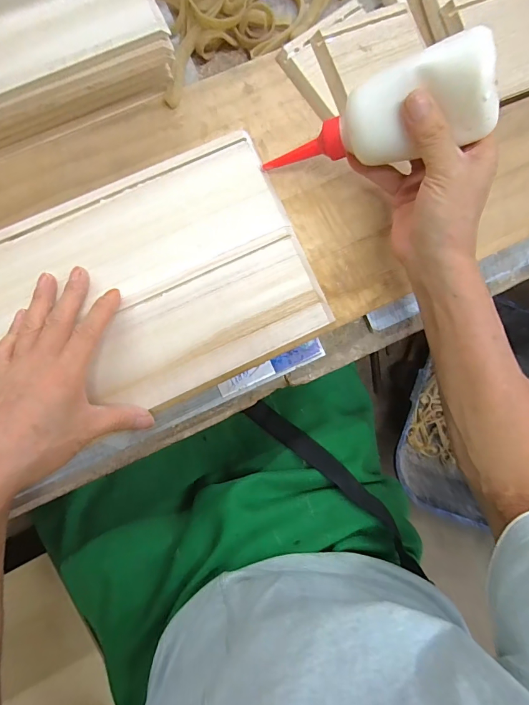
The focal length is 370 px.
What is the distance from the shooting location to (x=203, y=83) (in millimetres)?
343

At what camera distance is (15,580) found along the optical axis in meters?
0.553

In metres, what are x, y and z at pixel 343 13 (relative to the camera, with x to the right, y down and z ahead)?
(0.073, -0.312, 0.345)

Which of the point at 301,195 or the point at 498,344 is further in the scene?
the point at 301,195

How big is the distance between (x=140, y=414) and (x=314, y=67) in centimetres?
34.5

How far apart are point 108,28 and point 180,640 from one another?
48.1 centimetres

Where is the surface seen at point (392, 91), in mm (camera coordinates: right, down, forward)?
(87, -176, 253)

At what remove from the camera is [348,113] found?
0.276 m

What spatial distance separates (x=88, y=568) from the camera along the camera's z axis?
1.256 ft

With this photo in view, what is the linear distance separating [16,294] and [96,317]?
0.267ft

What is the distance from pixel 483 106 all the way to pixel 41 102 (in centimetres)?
31.0

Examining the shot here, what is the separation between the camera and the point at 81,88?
287 mm

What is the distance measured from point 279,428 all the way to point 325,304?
0.540 ft

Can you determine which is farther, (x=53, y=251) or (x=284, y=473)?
(x=284, y=473)

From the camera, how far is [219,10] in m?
0.344

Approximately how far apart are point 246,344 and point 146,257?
115mm

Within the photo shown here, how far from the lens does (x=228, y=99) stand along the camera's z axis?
1.122ft

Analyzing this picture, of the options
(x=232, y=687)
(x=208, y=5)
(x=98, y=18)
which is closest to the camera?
(x=232, y=687)

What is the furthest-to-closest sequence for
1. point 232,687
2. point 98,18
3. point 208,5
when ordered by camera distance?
point 208,5, point 98,18, point 232,687

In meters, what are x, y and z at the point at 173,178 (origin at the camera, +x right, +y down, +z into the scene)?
(-0.080, -0.153, 0.330)

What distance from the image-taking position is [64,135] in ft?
1.092

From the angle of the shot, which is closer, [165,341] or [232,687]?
[232,687]

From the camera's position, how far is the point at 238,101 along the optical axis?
1.128 ft
